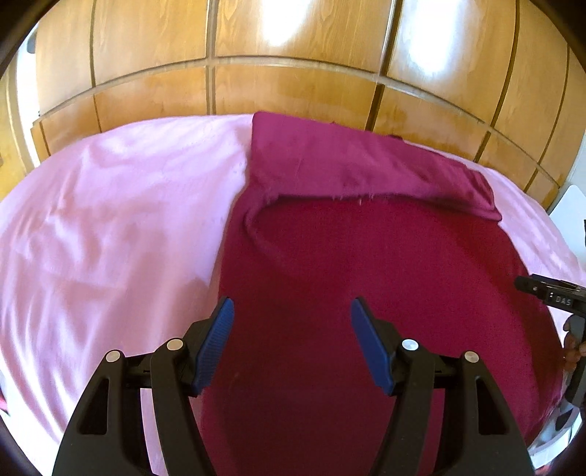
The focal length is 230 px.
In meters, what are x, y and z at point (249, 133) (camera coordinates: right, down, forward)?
(-0.071, -0.181, 0.340)

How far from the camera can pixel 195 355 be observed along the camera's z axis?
0.069 m

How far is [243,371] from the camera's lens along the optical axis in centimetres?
11.5

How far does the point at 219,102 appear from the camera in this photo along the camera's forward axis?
0.434 m

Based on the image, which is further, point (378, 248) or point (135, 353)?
point (378, 248)

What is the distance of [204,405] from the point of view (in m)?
0.099

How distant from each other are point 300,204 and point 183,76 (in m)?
0.461

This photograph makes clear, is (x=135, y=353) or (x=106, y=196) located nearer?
(x=135, y=353)

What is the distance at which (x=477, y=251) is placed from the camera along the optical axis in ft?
0.623

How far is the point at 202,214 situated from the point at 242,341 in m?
0.128

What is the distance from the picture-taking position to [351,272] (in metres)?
0.160

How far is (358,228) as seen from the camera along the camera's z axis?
190 millimetres

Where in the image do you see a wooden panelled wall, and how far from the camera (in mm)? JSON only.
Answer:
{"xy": [293, 54], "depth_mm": 357}

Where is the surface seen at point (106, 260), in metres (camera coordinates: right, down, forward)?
(-0.166, 0.015, 0.153)

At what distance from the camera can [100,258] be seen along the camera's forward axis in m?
0.153

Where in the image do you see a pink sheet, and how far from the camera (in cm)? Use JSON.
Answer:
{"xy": [110, 226], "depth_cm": 18.0}

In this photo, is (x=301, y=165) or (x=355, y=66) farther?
(x=355, y=66)

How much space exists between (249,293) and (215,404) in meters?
0.075

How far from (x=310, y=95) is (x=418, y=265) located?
0.441m
